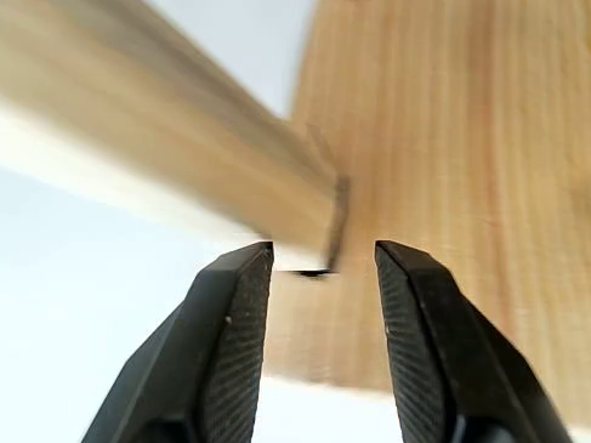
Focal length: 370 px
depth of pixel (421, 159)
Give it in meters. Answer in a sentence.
I'd estimate 0.136 m.
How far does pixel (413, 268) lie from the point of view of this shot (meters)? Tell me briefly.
Close to 0.075 m.
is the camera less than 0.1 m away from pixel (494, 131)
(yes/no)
No
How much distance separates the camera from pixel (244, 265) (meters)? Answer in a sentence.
The camera is 0.077 m from pixel (244, 265).
